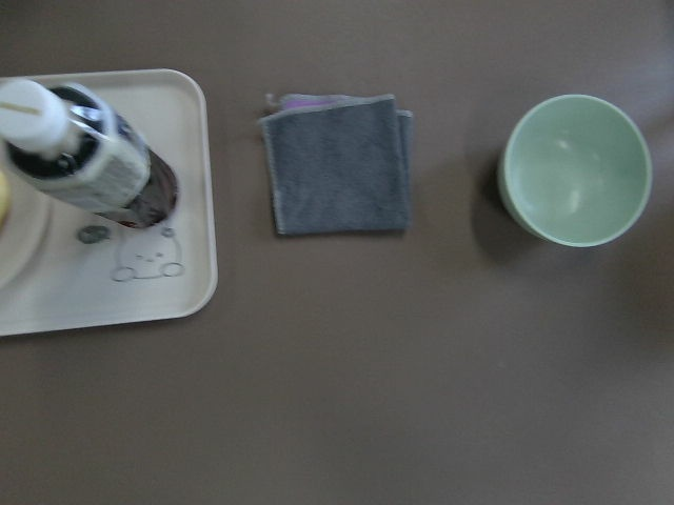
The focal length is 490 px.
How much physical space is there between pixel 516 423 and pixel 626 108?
0.326 meters

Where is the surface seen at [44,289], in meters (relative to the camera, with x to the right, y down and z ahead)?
(-0.257, 0.034, 0.426)

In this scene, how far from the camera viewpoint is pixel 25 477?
1.369 feet

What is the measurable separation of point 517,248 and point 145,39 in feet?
1.316

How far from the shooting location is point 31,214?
40.6 cm

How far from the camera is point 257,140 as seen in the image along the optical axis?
0.455 metres

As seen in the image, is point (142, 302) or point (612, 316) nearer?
point (142, 302)

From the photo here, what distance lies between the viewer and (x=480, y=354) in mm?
455

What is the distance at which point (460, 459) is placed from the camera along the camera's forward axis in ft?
1.465

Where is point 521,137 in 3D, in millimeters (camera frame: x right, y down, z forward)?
(166, -103, 439)

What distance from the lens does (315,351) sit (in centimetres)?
44.4

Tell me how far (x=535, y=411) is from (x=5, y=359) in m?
0.478

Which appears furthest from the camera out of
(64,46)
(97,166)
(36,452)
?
(64,46)

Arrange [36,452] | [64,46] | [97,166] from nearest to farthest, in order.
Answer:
[97,166] < [36,452] < [64,46]

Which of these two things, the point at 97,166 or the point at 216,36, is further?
the point at 216,36

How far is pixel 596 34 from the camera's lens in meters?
0.486

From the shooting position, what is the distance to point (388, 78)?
467 mm

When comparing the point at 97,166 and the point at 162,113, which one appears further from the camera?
the point at 162,113

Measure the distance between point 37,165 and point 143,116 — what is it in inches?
7.04

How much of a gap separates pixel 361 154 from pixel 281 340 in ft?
0.611

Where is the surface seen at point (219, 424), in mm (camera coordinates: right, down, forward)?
(-106, 154, 433)

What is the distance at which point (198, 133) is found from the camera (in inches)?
17.67
